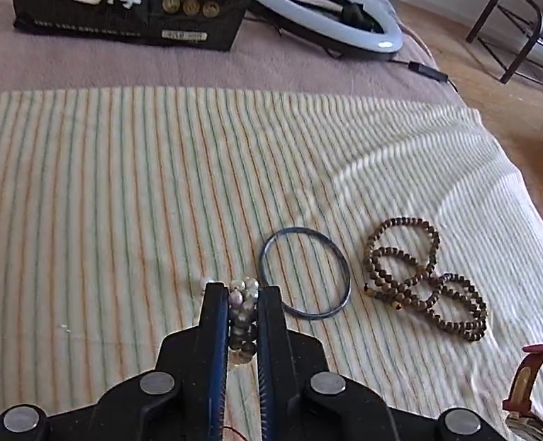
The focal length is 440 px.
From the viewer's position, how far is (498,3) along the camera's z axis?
179.5 cm

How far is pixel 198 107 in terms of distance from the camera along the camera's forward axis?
1.187ft

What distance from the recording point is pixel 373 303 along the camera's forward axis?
1.013 ft

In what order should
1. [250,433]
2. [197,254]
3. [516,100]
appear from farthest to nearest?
[516,100], [197,254], [250,433]

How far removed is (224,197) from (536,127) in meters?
1.72

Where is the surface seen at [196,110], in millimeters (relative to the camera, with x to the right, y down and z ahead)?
(-63, -92, 358)

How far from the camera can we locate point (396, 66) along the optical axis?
1.839ft

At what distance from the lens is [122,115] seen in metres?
0.33

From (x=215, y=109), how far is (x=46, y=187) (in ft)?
0.54

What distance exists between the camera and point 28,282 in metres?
0.22

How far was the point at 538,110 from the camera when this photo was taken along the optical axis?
167.6cm

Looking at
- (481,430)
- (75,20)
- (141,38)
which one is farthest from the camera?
(141,38)

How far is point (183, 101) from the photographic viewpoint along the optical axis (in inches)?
14.16

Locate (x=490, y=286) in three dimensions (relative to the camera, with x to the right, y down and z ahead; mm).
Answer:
(203, 64, 365)

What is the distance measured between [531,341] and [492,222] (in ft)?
0.45

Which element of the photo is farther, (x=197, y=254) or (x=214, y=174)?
(x=214, y=174)

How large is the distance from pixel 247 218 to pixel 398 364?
5.92 inches

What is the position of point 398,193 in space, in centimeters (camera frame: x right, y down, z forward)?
(11.7, -2.4, 38.8)

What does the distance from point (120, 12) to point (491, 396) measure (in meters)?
0.47

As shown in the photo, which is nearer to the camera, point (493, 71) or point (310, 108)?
point (310, 108)

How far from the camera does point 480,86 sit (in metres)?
1.54

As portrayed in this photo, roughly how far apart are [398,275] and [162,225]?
18.2 centimetres

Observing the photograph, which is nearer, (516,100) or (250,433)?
(250,433)
